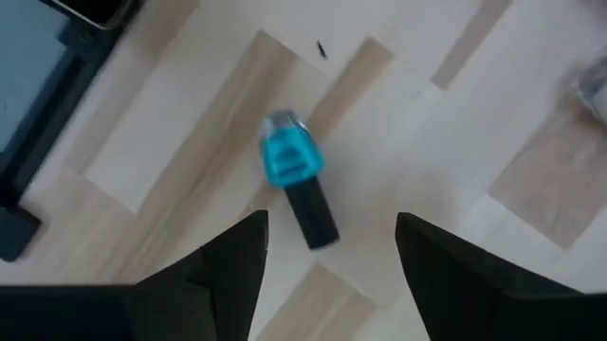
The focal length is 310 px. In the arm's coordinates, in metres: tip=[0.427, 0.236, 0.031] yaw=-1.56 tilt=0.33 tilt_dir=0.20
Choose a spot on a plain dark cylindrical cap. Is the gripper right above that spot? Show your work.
Plain dark cylindrical cap: pixel (304, 192)
Spot straight below the gripper: (332, 209)
Gap right in the image ≈ -0.012 m
Gap up in the image ≈ 0.008 m
Image right, in the arm's axes = (cos(yaw), sin(yaw)) = (cos(-1.56), sin(-1.56)) = (0.011, -1.000)
Image up, in the arm's axes = (-sin(yaw), cos(yaw)) = (1.000, 0.011)
Move = gap right × image right + gap up × image up = -0.012 × (0.011, -1.000) + 0.008 × (1.000, 0.011) = (0.008, 0.012) m
New position = tip + move = (0.427, 0.236) + (0.008, 0.012) = (0.435, 0.248) m
Distance to move = √(0.008² + 0.012²) = 0.014 m
Lined up (within 0.02 m)? 0.014 < 0.02, so yes
